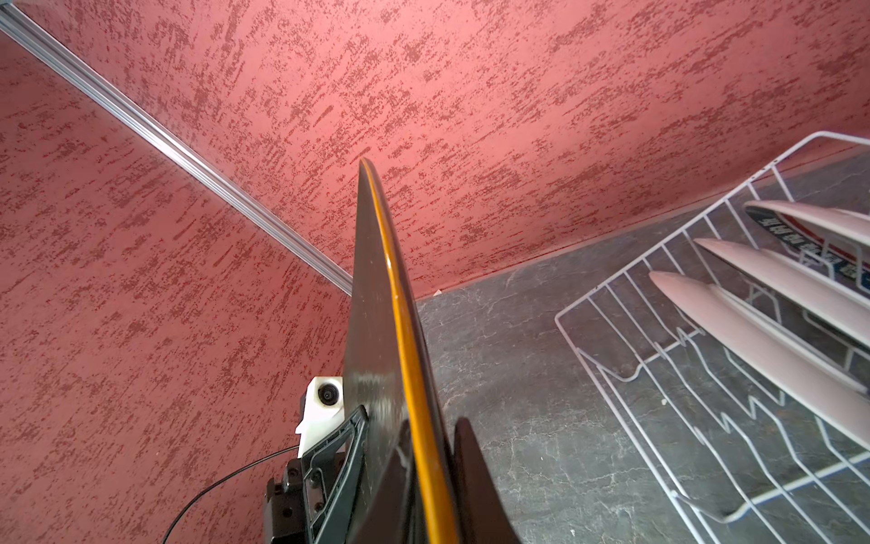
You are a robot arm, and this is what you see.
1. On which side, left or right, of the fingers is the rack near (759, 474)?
From the hand's current position, the rack near (759, 474) is to the right.
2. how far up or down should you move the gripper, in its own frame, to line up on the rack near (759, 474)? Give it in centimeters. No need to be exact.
For the arm to point straight at the rack near (759, 474), its up/down shift in the gripper's frame is 21 cm down.
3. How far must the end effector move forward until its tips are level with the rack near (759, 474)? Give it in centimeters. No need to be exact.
Moving straight along its axis, the tool tip reaches the level of the rack near (759, 474) after 11 cm.
